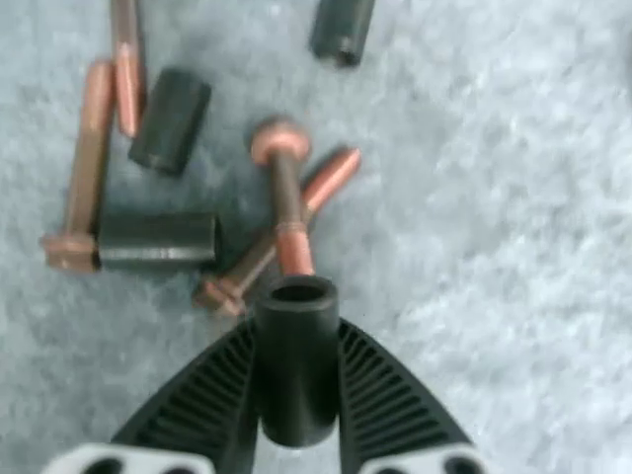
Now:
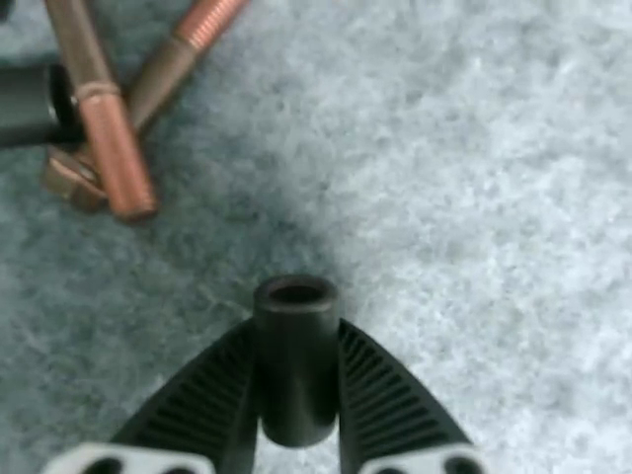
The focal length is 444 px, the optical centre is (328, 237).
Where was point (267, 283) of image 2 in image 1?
hidden
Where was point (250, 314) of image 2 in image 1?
hidden
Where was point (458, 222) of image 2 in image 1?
[500, 352]
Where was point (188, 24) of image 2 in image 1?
[310, 192]
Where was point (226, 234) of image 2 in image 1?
hidden
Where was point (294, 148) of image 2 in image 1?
[375, 283]
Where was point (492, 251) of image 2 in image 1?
[526, 379]
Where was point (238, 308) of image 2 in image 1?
hidden
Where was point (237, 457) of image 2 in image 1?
on the gripper
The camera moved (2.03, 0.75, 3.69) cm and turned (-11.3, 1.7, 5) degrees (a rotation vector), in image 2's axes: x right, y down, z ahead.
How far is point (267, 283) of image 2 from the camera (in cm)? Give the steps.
Same point in image 1: hidden, so can't triangulate
Depth ≈ 10.3 cm
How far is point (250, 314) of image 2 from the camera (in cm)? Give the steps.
Same point in image 1: hidden, so can't triangulate
Depth ≈ 11.6 cm
